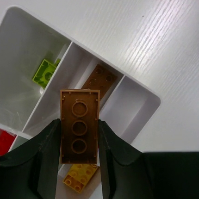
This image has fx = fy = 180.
- the red brick at column 5, row 142 left-right relation to gripper: left
- the red brick at column 5, row 142 axial distance ahead of gripper (millimetres): 33
- TCP to the tray at column 3, row 60 along tool axis (millimetres): 47
- the tray at column 3, row 60 L/R of the fingertips: left
- the lime brick at column 44, row 74 left or right of hand: left
- the brown brick at column 79, row 138 separation from fingertips (millimetres): 12
- lateral gap from the jaws to the yellow brick at column 79, row 177 (millimetres; use signs: + is right): -6
- approach-axis distance from the fingertips to the lime brick at column 44, row 74 (millimetres): 91
